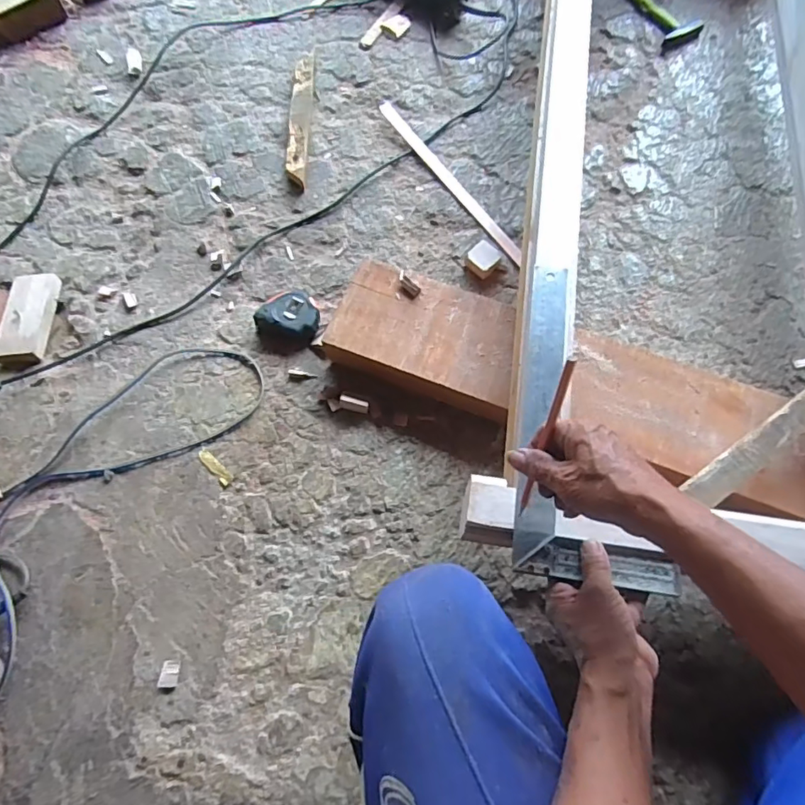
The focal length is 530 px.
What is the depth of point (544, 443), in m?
0.467
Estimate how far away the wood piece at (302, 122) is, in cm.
93.4
